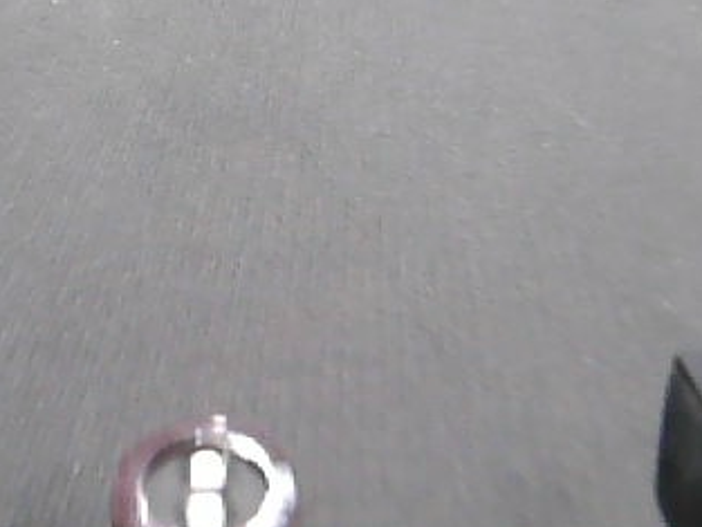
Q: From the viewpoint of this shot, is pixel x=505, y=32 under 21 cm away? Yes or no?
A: no
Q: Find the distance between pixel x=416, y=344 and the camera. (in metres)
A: Close to 0.301 m.
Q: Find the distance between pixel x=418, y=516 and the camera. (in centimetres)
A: Roughly 25.4 cm.
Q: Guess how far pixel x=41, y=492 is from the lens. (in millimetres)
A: Its depth is about 239 mm.
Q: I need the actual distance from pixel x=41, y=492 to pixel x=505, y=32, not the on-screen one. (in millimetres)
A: Around 305 mm.
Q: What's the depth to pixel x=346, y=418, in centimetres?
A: Depth: 27.4 cm.
